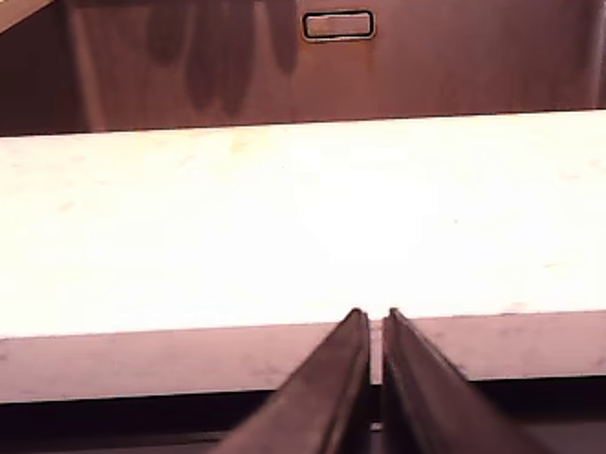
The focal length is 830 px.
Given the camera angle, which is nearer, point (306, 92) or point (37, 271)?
point (37, 271)

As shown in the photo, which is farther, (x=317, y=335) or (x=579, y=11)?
(x=579, y=11)

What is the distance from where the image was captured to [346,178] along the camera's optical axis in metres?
0.26

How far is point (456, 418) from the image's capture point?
0.10 meters

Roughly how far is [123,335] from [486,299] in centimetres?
8.4

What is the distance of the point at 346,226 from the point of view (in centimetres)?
23.1

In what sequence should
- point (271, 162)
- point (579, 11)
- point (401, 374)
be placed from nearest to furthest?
point (401, 374)
point (271, 162)
point (579, 11)

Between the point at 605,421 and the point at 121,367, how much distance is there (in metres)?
0.12

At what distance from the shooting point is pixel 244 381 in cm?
20.1

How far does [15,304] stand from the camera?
0.21m

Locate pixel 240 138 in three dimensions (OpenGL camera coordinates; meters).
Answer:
(-0.022, 0.032, -0.295)

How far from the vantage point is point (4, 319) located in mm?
200

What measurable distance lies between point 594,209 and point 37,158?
0.586 feet

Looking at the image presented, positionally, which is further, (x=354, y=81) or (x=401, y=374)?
(x=354, y=81)

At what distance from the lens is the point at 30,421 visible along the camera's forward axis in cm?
22.0

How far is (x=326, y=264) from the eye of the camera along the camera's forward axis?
0.21m

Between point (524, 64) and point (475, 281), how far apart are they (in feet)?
1.61

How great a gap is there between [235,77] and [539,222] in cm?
47.8

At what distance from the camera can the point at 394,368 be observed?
0.11 metres

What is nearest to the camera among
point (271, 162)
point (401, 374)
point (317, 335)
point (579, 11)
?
point (401, 374)

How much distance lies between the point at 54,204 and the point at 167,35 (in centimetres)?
43.7

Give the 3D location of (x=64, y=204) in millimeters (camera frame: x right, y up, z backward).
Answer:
(-70, 7, -252)

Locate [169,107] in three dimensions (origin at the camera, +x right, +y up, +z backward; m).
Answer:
(-0.110, 0.099, -0.689)
